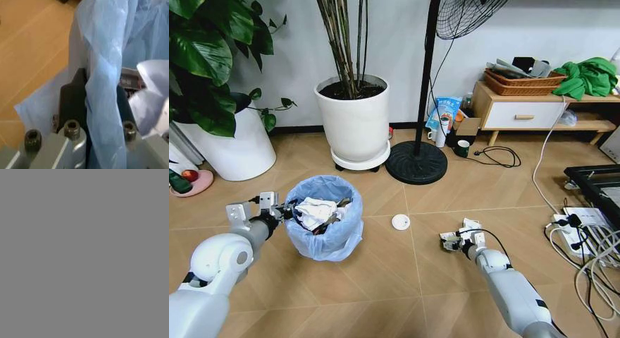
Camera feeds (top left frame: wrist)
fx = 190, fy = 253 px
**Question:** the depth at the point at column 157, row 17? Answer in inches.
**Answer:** Around 7.5 inches.

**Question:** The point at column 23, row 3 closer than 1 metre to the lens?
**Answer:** Yep

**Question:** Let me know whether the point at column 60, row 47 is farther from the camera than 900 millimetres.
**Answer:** Nope

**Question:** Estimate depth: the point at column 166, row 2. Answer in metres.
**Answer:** It's roughly 0.184 metres from the lens.

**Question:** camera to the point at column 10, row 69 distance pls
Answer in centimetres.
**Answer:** I'd estimate 55.8 centimetres.

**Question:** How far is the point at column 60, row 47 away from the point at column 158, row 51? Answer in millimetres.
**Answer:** Just about 457 millimetres.

